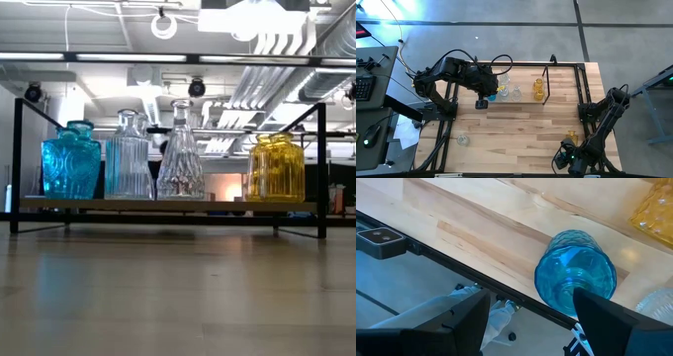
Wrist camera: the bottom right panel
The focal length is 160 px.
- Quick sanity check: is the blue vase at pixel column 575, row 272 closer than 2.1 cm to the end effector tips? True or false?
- False
